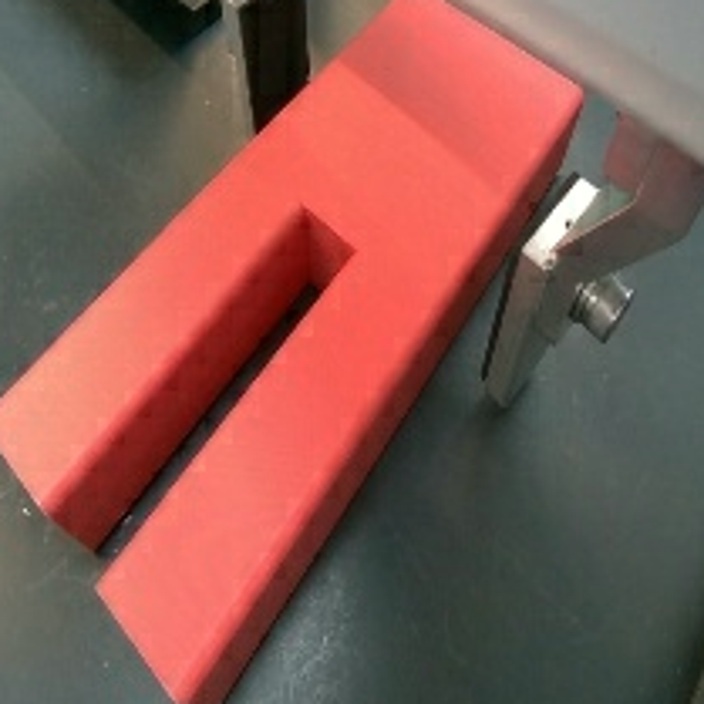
Input: the depth at point 112,38?
1: 10 centimetres
2: 19 centimetres
3: 37 centimetres
Output: 2
Input: Which has the larger distance to the camera, point 688,469 or point 365,18?
1: point 688,469
2: point 365,18
Output: 2
Input: I want to know how far point 230,456 is from the camera.
1: 26 centimetres
2: 16 centimetres
3: 11 centimetres
Output: 3
Input: Say the depth of point 25,506.
1: 13 centimetres
2: 28 centimetres
Output: 1
Input: How far away from the viewer does point 608,220 sit?
1: 9 centimetres
2: 14 centimetres
Output: 1
Input: i need the depth for point 510,358
1: 8 centimetres
2: 13 centimetres
Output: 2
